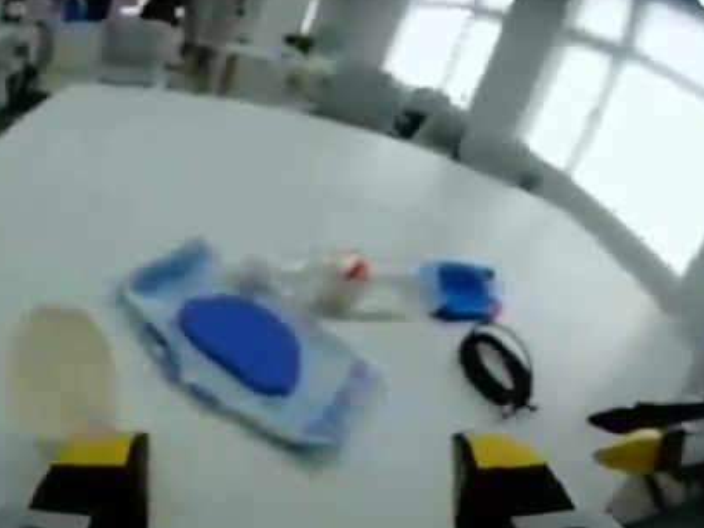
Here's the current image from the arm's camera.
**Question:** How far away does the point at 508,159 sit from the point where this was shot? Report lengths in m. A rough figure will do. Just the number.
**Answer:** 1.7

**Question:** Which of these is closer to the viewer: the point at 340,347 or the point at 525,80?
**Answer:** point at 340,347

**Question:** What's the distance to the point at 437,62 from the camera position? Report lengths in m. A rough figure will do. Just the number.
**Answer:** 3.4

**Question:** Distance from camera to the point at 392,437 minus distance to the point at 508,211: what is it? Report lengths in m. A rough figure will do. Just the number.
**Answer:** -0.8

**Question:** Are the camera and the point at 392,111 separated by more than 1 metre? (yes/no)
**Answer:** yes

